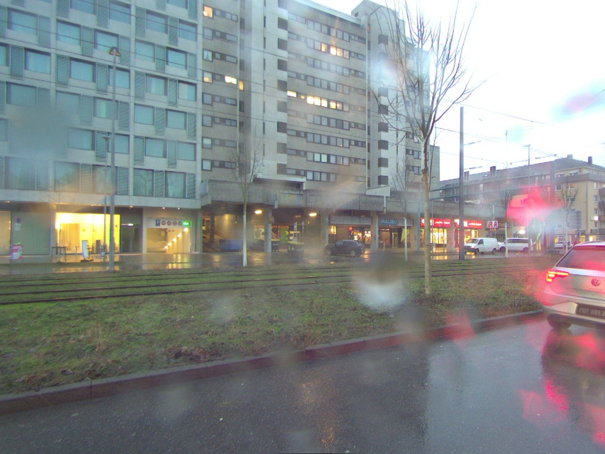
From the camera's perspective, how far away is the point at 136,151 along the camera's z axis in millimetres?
34378

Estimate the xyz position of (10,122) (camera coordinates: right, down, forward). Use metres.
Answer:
(-22.74, -7.80, 30.29)

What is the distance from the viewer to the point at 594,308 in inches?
192

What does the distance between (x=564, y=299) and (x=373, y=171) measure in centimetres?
5683

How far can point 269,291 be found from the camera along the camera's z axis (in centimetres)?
836

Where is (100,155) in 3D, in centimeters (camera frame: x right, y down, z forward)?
(-1728, -587, 3293)

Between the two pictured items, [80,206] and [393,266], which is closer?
[393,266]

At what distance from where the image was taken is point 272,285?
29.7 feet

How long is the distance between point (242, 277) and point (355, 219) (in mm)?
35848

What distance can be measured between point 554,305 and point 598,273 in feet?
2.29

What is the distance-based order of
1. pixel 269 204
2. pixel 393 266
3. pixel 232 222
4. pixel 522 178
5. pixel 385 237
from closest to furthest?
pixel 393 266 < pixel 522 178 < pixel 269 204 < pixel 232 222 < pixel 385 237

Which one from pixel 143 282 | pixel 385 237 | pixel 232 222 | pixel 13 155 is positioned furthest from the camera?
pixel 385 237

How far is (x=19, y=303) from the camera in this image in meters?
7.03

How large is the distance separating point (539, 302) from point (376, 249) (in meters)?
37.6

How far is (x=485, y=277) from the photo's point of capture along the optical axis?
457 inches

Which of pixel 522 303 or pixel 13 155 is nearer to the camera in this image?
pixel 522 303

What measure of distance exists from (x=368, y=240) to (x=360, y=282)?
3876 centimetres

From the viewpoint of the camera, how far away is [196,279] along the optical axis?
10907 mm

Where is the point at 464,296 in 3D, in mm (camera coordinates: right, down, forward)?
(3334, 1379, 7489)

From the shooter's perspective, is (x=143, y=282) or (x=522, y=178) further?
(x=522, y=178)

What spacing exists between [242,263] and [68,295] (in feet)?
31.7

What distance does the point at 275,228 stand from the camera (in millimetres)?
46745

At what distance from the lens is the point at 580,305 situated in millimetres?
5034
